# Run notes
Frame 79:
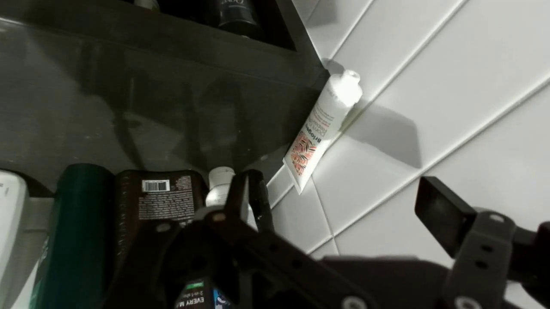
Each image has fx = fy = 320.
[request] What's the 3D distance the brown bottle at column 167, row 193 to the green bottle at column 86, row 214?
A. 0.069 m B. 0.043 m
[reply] A. 0.069 m
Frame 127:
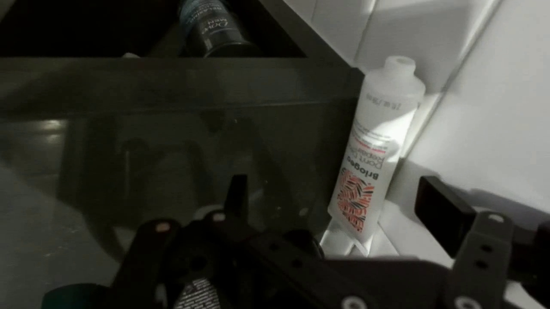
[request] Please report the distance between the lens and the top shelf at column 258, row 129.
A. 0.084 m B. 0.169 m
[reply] B. 0.169 m
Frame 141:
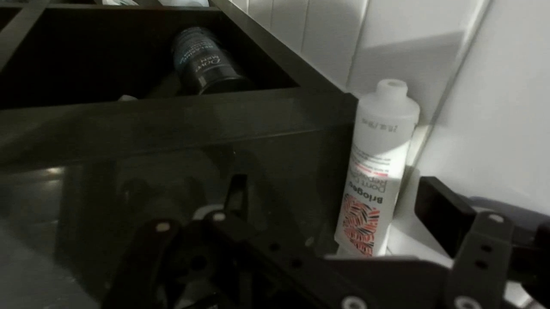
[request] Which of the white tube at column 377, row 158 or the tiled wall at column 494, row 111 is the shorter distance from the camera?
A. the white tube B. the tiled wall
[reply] B. the tiled wall
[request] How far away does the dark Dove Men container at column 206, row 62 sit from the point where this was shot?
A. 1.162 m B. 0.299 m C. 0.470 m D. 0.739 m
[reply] B. 0.299 m
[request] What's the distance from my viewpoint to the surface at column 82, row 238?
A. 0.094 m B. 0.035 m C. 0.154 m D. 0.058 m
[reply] C. 0.154 m
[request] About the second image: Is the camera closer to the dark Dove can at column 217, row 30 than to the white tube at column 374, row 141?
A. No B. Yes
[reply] A. No
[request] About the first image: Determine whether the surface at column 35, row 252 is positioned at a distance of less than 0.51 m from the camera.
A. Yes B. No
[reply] A. Yes
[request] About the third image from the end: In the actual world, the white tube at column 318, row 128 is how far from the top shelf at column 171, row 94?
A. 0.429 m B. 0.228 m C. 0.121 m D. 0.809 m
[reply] C. 0.121 m
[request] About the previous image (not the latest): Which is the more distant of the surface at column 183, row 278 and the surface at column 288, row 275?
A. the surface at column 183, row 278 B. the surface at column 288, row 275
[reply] A. the surface at column 183, row 278
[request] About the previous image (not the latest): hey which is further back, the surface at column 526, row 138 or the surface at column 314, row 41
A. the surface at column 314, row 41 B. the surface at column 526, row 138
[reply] A. the surface at column 314, row 41
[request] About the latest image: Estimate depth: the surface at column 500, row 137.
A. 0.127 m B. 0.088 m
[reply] A. 0.127 m
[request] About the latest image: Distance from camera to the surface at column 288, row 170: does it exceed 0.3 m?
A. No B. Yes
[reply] A. No
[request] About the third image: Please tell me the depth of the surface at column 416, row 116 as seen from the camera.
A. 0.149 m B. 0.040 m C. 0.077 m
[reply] A. 0.149 m
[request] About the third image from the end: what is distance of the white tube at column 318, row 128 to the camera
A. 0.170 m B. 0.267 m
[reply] B. 0.267 m
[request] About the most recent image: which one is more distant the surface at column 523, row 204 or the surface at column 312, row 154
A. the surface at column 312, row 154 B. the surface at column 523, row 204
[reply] A. the surface at column 312, row 154
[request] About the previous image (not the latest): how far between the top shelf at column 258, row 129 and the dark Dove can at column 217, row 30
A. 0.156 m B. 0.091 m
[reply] A. 0.156 m
